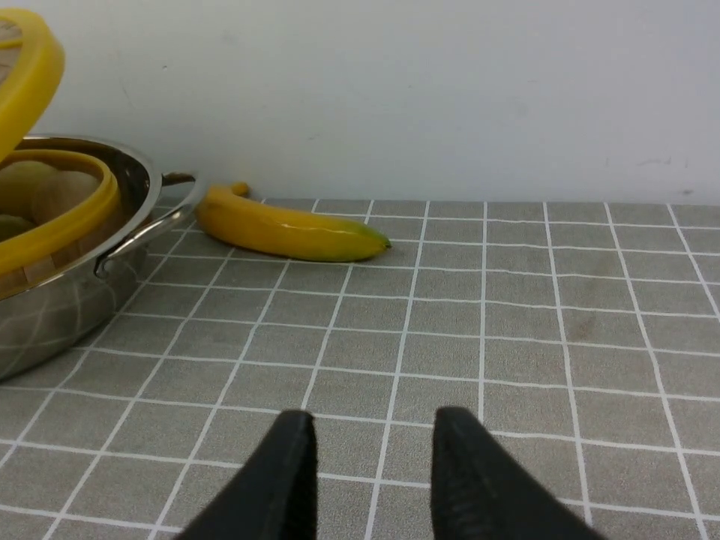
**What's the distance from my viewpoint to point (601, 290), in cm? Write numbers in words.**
forty-six centimetres

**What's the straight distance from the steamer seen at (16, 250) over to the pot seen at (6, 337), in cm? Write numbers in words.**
five centimetres

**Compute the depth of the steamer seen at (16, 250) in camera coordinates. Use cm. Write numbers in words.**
thirty-seven centimetres

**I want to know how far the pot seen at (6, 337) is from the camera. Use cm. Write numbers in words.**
thirty-seven centimetres

